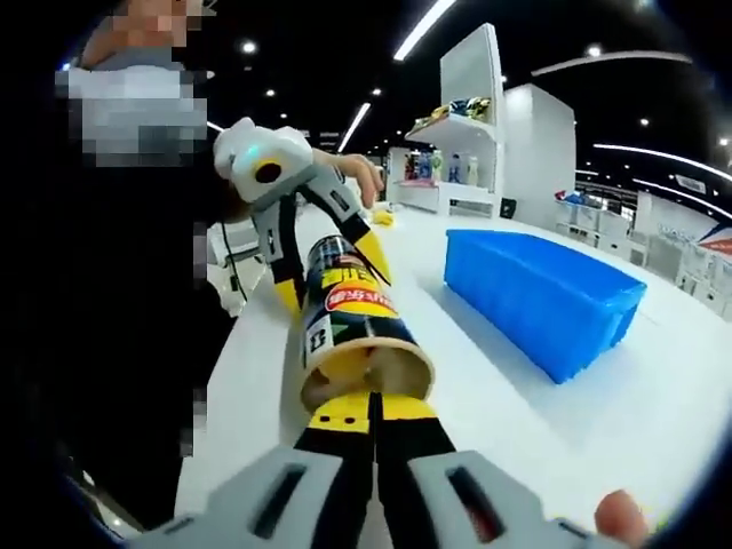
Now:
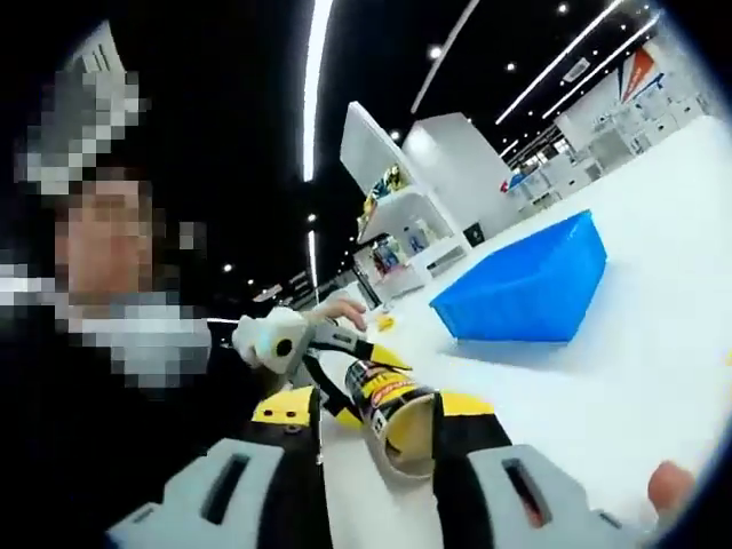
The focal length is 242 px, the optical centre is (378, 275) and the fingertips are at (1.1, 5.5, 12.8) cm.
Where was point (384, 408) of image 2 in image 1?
[338, 321]
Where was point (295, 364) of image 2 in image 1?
[269, 200]
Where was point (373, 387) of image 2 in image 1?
[339, 279]
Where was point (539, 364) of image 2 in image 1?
[517, 382]
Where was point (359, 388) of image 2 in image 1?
[322, 269]
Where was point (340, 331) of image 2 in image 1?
[342, 191]
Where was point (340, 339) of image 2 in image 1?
[336, 200]
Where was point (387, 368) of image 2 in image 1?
[365, 266]
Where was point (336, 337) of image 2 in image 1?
[333, 196]
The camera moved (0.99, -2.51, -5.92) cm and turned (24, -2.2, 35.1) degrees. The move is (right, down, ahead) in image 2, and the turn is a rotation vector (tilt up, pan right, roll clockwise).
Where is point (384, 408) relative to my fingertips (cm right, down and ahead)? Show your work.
Same point in image 1: (338, 321)
Lens distortion: too large to triangulate
Depth ≈ 15.2 cm
Right of the camera ≈ 0.4 cm
Down from the camera ≈ 9.4 cm
Offset = (right, down, depth) - fingertips = (0.4, 9.4, 15.2) - (1.1, 5.5, 12.8) = (-0.7, 3.9, 2.4) cm
Is that point where the fingertips would close? no
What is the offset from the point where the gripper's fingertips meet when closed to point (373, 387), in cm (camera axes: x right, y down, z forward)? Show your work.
Same point in image 1: (339, 279)
Lens distortion: too large to triangulate
Depth ≈ 20.3 cm
Right of the camera ≈ -0.5 cm
Down from the camera ≈ 10.2 cm
Offset = (right, down, depth) - fingertips = (-0.5, 10.2, 20.3) - (1.1, 5.5, 12.8) = (-1.6, 4.7, 7.5) cm
Is that point where the fingertips would close? no
